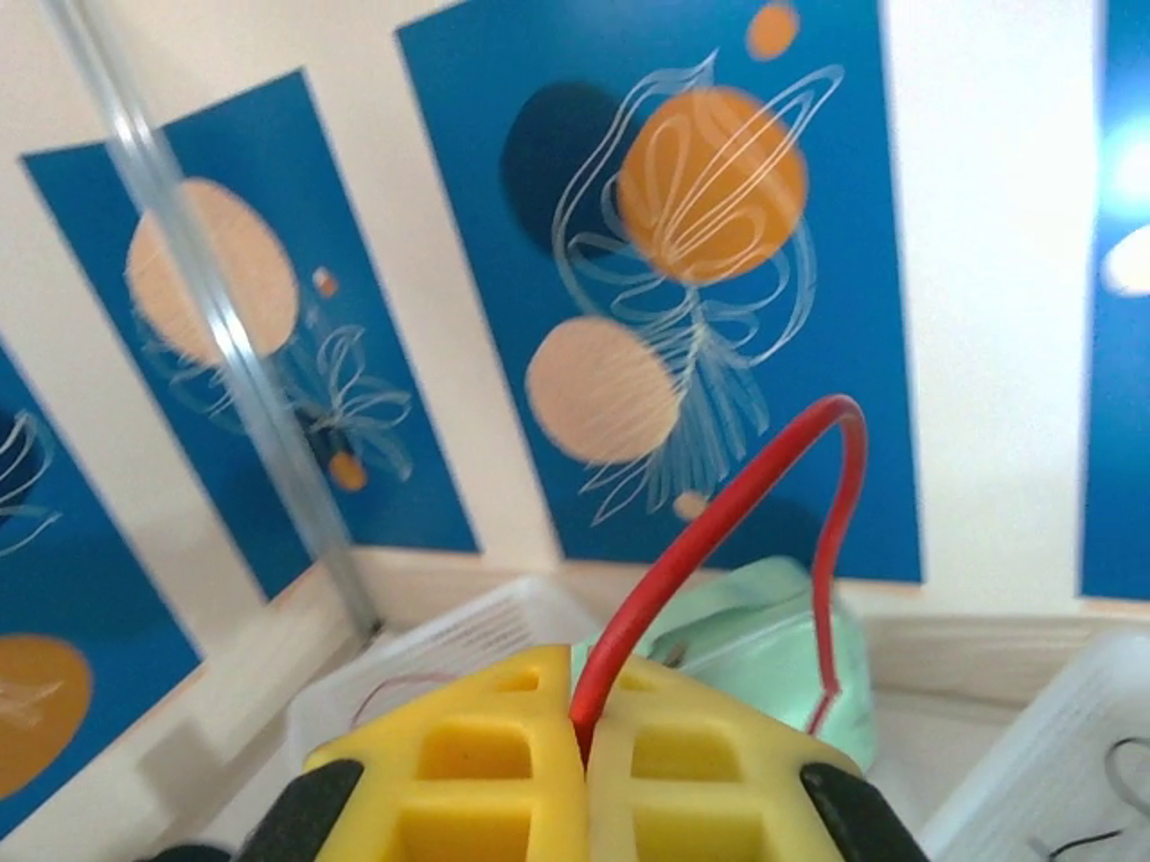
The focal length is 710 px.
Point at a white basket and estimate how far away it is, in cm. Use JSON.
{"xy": [529, 611], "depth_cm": 92.7}
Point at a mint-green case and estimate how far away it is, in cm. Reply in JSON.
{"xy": [737, 633], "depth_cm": 56.0}
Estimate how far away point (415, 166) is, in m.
0.714
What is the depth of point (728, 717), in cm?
7.2
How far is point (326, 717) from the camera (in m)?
0.834
